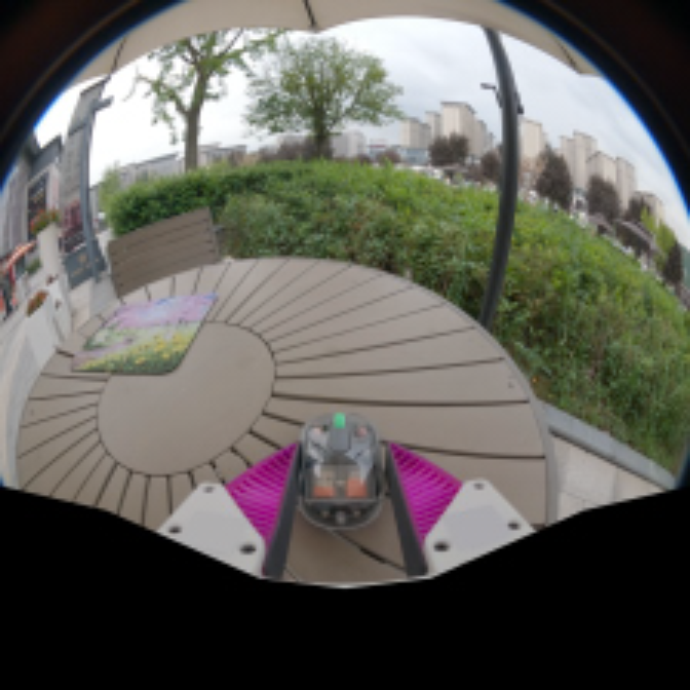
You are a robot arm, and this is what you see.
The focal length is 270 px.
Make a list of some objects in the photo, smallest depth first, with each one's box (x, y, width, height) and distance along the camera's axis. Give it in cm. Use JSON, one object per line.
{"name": "floral mouse pad", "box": [71, 293, 145, 83], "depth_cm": 34.1}
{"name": "brown wooden chair", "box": [108, 209, 114, 90], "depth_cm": 90.7}

